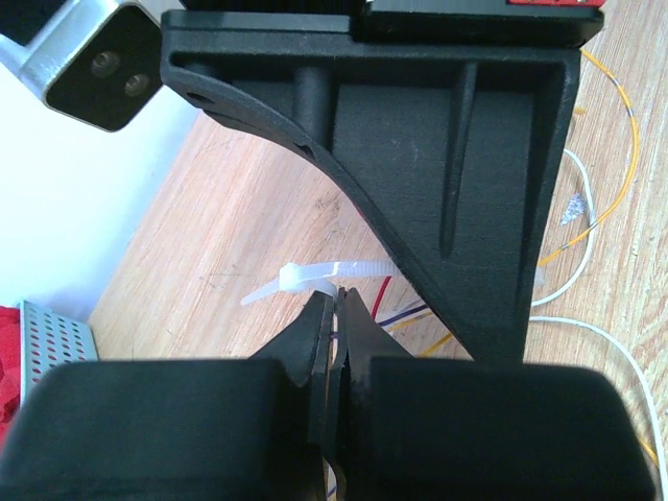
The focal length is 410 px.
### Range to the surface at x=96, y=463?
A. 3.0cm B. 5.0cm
A

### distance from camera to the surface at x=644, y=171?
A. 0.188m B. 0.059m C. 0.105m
A

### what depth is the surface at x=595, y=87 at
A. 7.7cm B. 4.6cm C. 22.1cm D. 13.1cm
C

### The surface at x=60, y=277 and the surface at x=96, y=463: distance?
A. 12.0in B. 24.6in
B

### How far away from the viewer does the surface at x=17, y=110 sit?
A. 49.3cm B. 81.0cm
A

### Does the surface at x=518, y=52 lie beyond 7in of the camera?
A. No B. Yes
A

